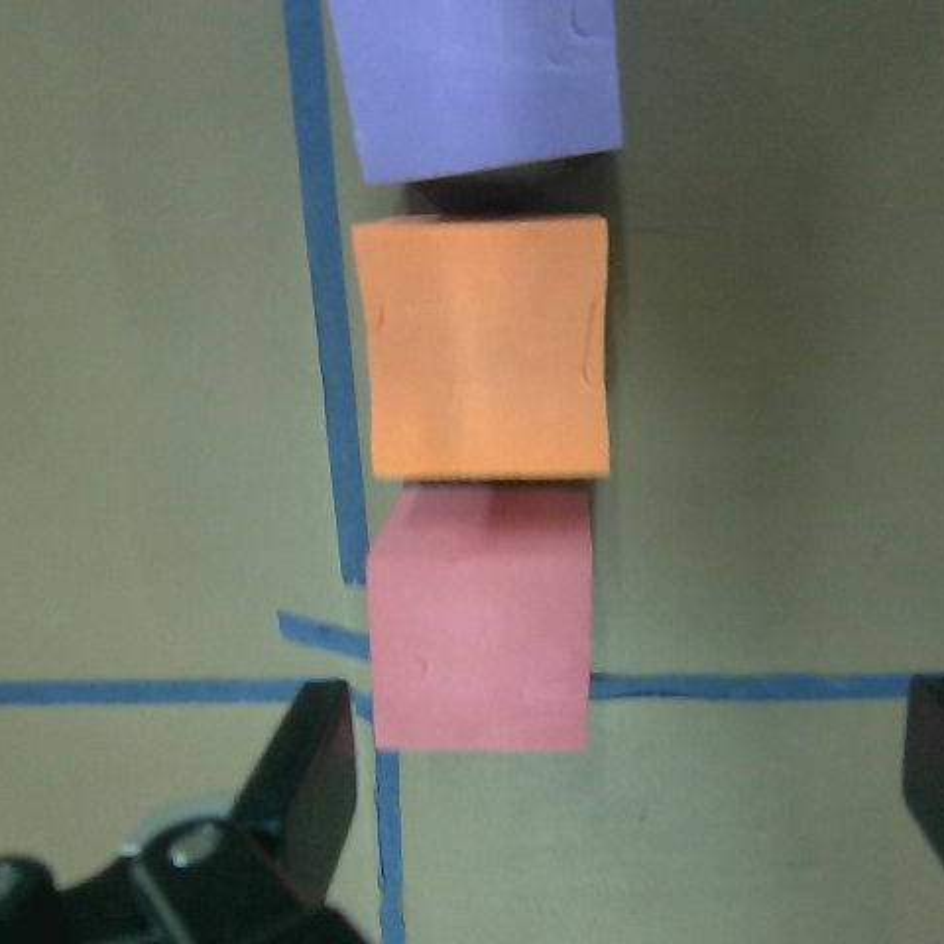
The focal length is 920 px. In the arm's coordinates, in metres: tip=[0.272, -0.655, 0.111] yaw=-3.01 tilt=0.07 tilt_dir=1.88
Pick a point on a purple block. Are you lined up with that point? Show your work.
Purple block: at (461, 87)
Going straight down, the gripper lands at: (603, 475)
Offset right in the picture ≈ -0.031 m
Offset up in the picture ≈ 0.106 m
Picture right, in the arm's axes = (cos(yaw), sin(yaw)) = (cos(-3.01), sin(-3.01)) = (-0.991, -0.131)
Picture up, in the arm's axes = (-sin(yaw), cos(yaw)) = (0.131, -0.991)
Move = offset right × picture right + offset up × picture up = -0.031 × (-0.991, -0.131) + 0.106 × (0.131, -0.991) = (0.045, -0.101) m
New position = tip + move = (0.272, -0.655) + (0.045, -0.101) = (0.317, -0.756) m
Length of the move = √(0.045² + (-0.101)²) = 0.111 m
Lined up (within 0.02 m)? 0.111 ≥ 0.02, so no
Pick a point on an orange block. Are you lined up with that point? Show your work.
Orange block: at (482, 309)
Going straight down, the gripper lands at: (603, 475)
Offset right in the picture ≈ -0.030 m
Offset up in the picture ≈ 0.058 m
Picture right, in the arm's axes = (cos(yaw), sin(yaw)) = (cos(-3.01), sin(-3.01)) = (-0.991, -0.131)
Picture up, in the arm's axes = (-sin(yaw), cos(yaw)) = (0.131, -0.991)
Move = offset right × picture right + offset up × picture up = -0.030 × (-0.991, -0.131) + 0.058 × (0.131, -0.991) = (0.037, -0.054) m
New position = tip + move = (0.272, -0.655) + (0.037, -0.054) = (0.309, -0.709) m
Length of the move = √(0.037² + (-0.054)²) = 0.065 m
Lined up (within 0.02 m)? 0.065 ≥ 0.02, so no
